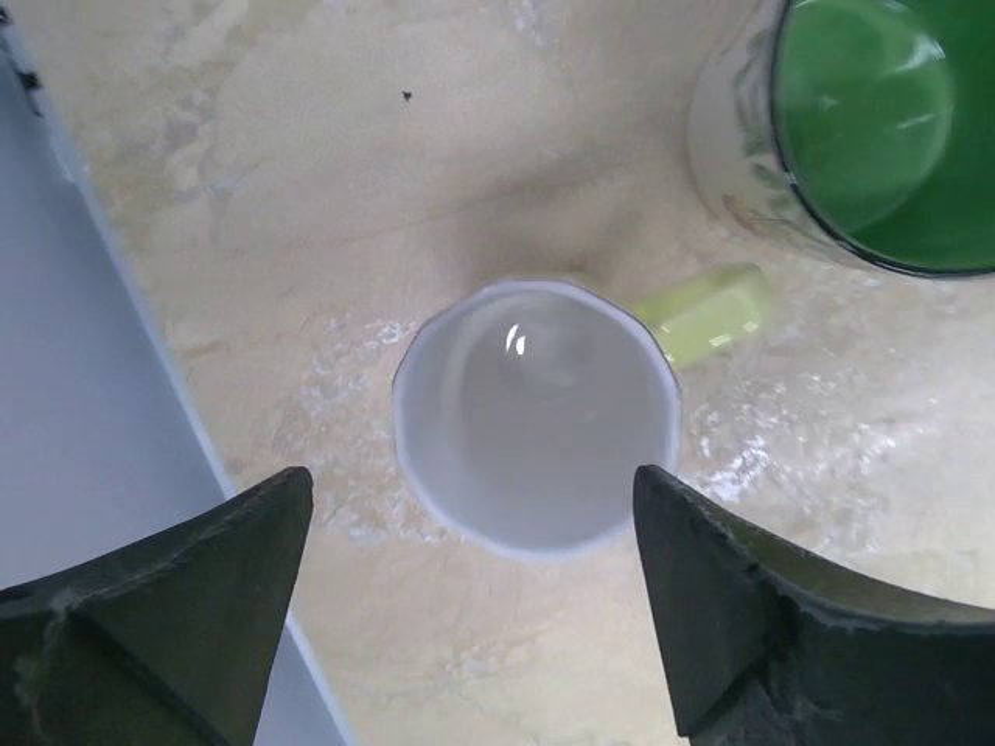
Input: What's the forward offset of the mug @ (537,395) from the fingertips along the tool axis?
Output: 4.2 in
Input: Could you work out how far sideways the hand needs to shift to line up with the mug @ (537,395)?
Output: right: 0.9 in
